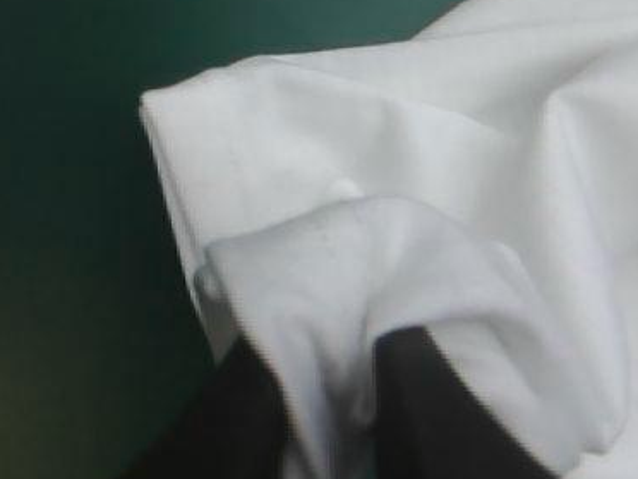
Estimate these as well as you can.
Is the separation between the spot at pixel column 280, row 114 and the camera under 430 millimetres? yes
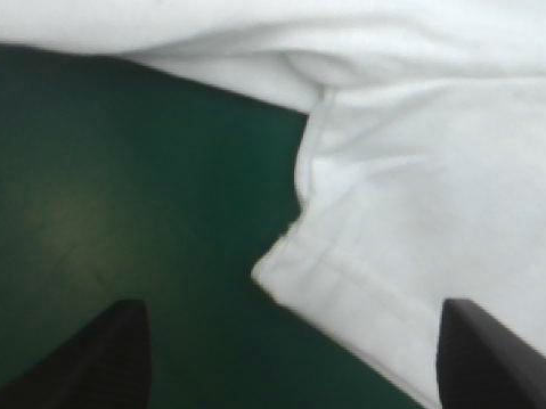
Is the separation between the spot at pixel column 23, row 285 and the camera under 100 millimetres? no
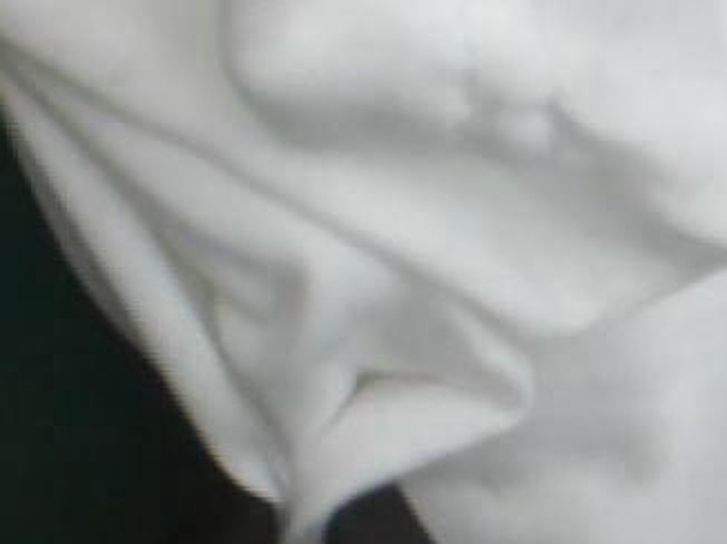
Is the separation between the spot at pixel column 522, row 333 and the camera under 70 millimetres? no
